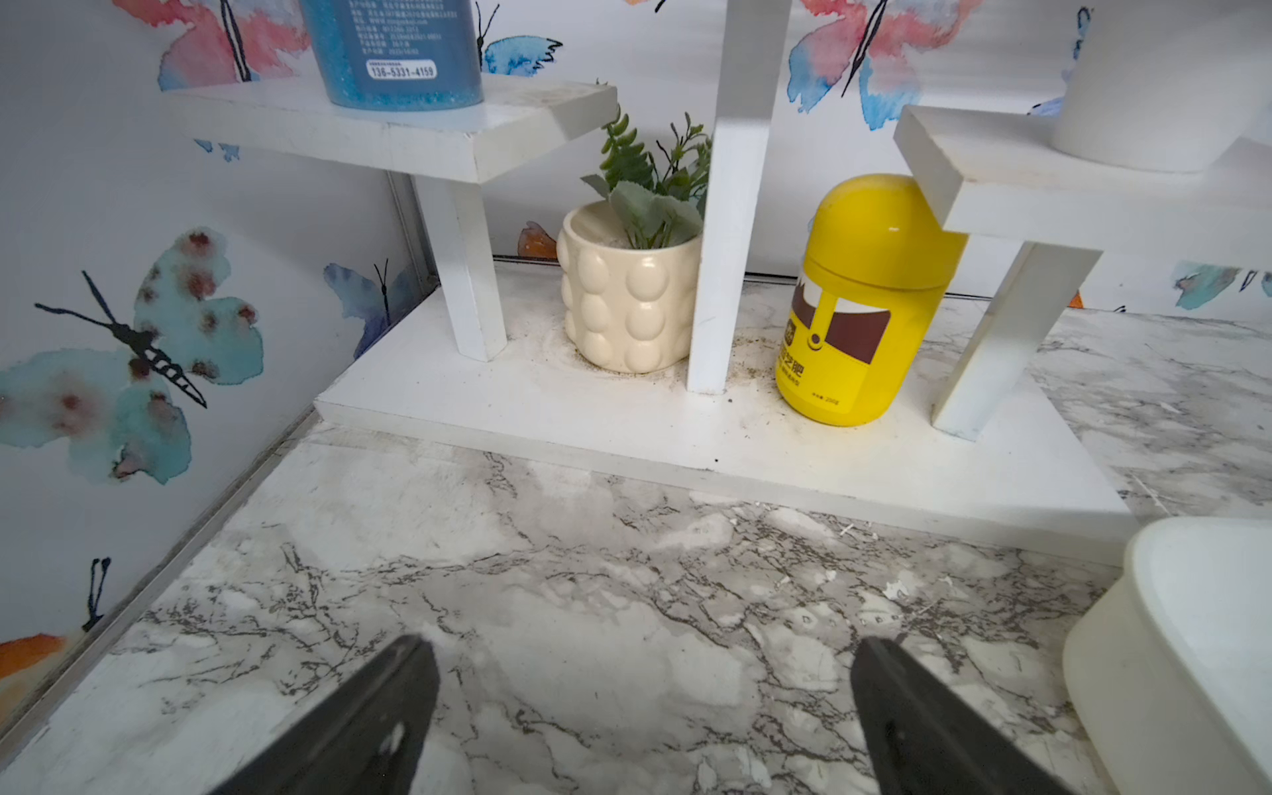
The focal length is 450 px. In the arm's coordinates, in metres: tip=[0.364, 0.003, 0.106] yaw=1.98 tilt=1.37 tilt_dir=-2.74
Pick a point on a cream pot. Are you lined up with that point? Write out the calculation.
Cream pot: at (629, 297)
Where the gripper would land, going straight down: (631, 794)
Error right in the image ≈ -0.005 m
Error up in the image ≈ 0.199 m
Image right, in the arm's axes = (cos(yaw), sin(yaw)) = (cos(1.98), sin(1.98)) = (-0.398, 0.917)
Image up, in the arm's axes = (-sin(yaw), cos(yaw)) = (-0.917, -0.398)
Move = error right · image right + error up · image up = -0.005 · (-0.398, 0.917) + 0.199 · (-0.917, -0.398) = (-0.180, -0.084) m
Target = tip + move = (0.364, 0.003) + (-0.180, -0.084) = (0.184, -0.081) m
Length of the move = √((-0.180)² + (-0.084)²) = 0.199 m
Lined up (within 0.02 m)? 0.199 ≥ 0.02, so no
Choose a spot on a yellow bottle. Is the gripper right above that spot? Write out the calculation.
Yellow bottle: at (860, 303)
Where the gripper would land, going straight down: (631, 794)
Error right in the image ≈ 0.108 m
Error up in the image ≈ 0.156 m
Image right, in the arm's axes = (cos(yaw), sin(yaw)) = (cos(1.98), sin(1.98)) = (-0.398, 0.917)
Image up, in the arm's axes = (-sin(yaw), cos(yaw)) = (-0.917, -0.398)
Move = error right · image right + error up · image up = 0.108 · (-0.398, 0.917) + 0.156 · (-0.917, -0.398) = (-0.186, 0.037) m
Target = tip + move = (0.364, 0.003) + (-0.186, 0.037) = (0.178, 0.040) m
Length of the move = √((-0.186)² + 0.037²) = 0.190 m
Lined up (within 0.02 m)? 0.190 ≥ 0.02, so no
